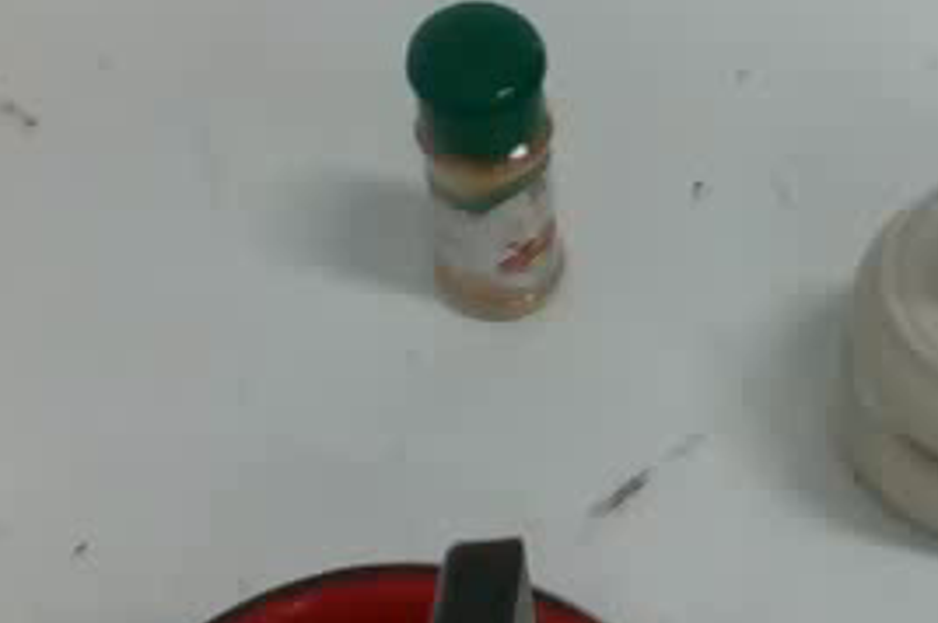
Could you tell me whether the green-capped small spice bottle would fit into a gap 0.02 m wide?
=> no
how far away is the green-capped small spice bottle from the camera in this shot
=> 0.535 m
